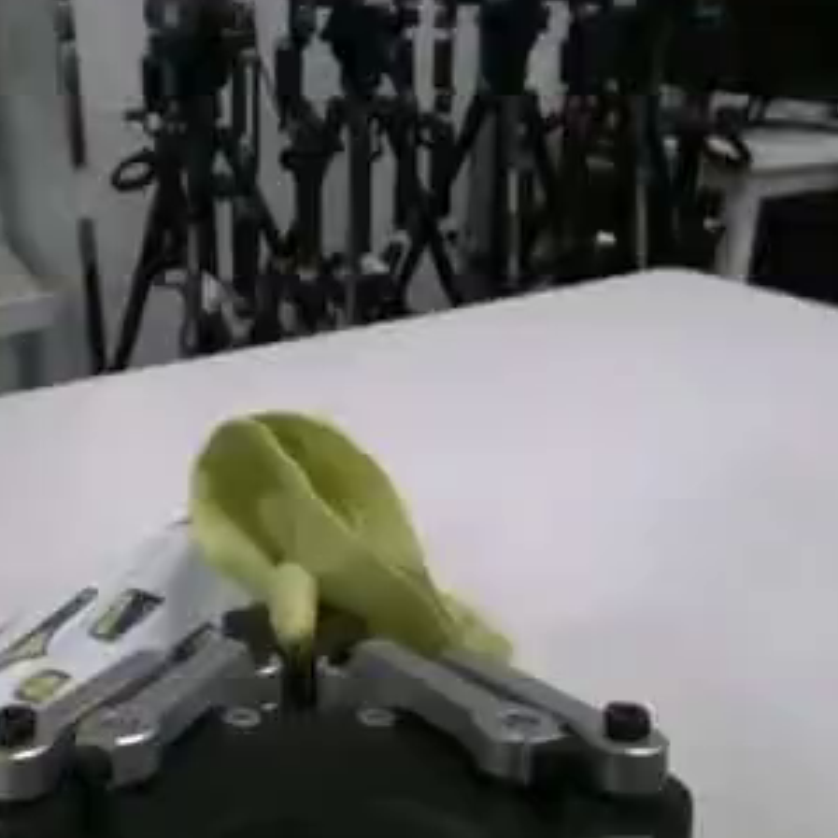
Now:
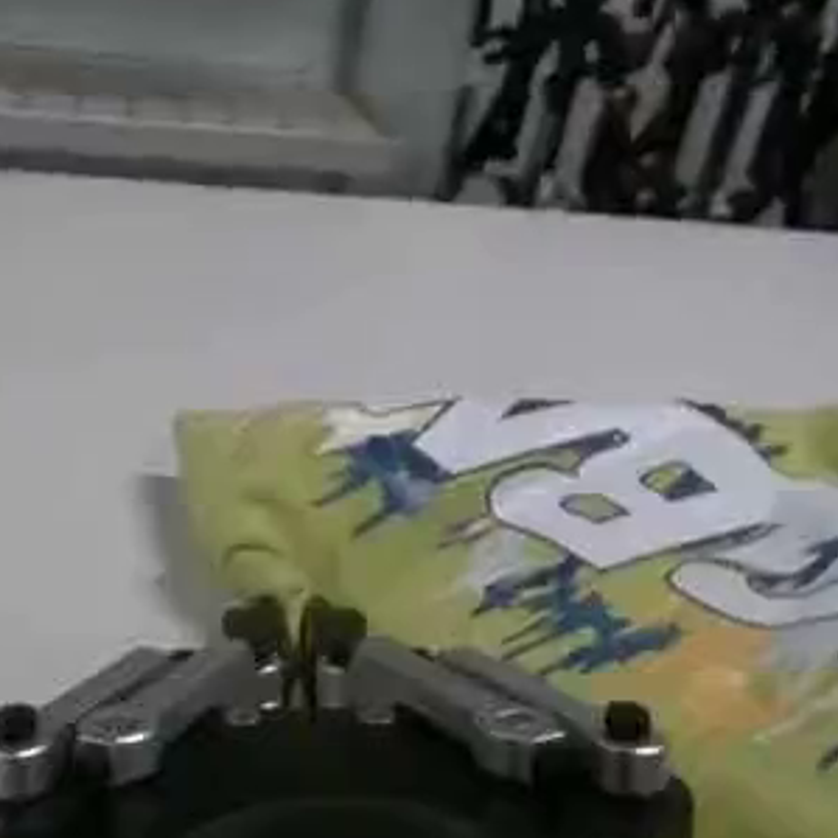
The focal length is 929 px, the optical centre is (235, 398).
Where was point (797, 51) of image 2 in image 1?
[401, 118]
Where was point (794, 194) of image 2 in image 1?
[436, 239]
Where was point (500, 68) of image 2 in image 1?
[149, 188]
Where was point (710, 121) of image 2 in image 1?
[343, 195]
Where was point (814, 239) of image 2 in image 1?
[379, 329]
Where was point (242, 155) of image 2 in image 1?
out of view
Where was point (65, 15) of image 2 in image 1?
out of view
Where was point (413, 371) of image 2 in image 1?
out of view
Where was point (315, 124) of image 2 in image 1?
out of view
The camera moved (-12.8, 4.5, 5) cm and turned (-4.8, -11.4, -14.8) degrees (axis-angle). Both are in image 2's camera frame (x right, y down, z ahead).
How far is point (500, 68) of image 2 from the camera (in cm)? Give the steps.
Same point in image 1: (149, 188)
Lens distortion: small
Corrected for the turn = (149, 188) rotated by (4.8, 11.4, 14.8) degrees = (401, 112)
Parallax in x = 401 - 500 = -99 px
Pixels from centre = 401 - 235 = 166 px
Depth = (focal length * move right - pixels from centre * move ahead) / parallax = (929 * (-12.8) - 166 * 5) / (-99) = (-11891.2 - 830) / (-99) = -12721.2 / (-99) = 128.5 cm
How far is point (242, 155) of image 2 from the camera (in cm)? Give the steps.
Same point in image 1: out of view, so can't triangulate
Depth by eye ~ 100.1 cm
